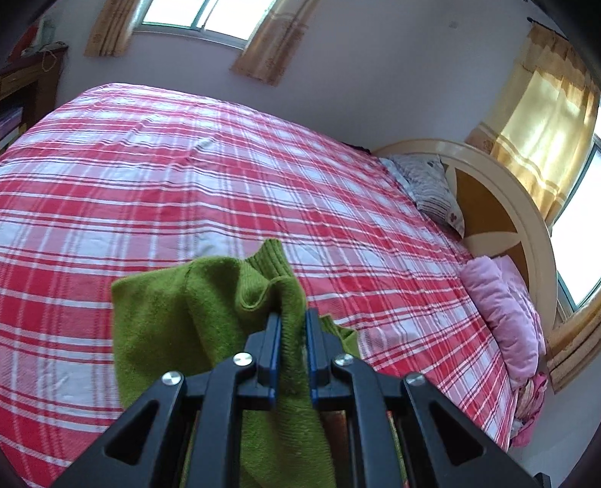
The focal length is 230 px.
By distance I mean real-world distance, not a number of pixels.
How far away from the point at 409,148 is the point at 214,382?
1827 millimetres

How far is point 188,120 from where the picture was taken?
56.7cm

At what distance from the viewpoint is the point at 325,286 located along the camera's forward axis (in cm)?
35.1

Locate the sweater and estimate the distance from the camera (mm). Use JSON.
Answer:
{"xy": [209, 300], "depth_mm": 127}

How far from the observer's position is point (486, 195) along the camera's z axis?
40.35 inches

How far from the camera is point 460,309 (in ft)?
1.832

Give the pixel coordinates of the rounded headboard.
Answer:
(502, 209)

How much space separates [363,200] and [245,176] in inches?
15.98

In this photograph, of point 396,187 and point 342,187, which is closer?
point 342,187

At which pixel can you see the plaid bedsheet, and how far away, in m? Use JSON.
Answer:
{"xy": [186, 179], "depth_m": 0.370}

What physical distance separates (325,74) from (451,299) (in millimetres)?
1902

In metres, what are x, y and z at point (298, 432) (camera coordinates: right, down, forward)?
(0.000, 0.081, 0.077)

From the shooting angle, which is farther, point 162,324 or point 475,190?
point 475,190

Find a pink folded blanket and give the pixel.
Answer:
(506, 312)

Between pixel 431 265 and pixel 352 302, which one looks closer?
pixel 352 302

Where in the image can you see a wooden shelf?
(18, 102)

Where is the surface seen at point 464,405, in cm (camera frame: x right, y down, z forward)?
(33.5, 31.6, 29.4)

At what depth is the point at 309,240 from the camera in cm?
41.8

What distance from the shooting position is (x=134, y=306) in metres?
0.128

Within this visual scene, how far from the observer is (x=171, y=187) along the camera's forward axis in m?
0.337

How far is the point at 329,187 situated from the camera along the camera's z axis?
663 mm

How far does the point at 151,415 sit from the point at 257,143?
28.26 inches

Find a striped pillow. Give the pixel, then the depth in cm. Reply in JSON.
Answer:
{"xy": [430, 186], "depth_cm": 108.2}
